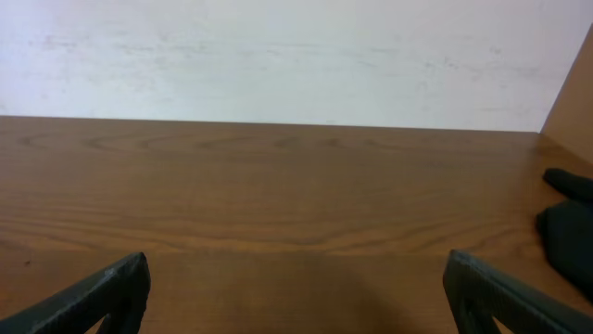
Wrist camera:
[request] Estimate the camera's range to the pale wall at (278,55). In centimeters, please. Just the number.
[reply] 53.4
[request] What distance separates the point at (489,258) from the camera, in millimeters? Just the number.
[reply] 327
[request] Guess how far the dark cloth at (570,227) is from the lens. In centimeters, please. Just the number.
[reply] 34.4
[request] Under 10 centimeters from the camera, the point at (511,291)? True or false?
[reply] True.
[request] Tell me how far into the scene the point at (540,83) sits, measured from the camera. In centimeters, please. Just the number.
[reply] 57.6
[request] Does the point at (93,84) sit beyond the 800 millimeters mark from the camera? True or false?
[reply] False.
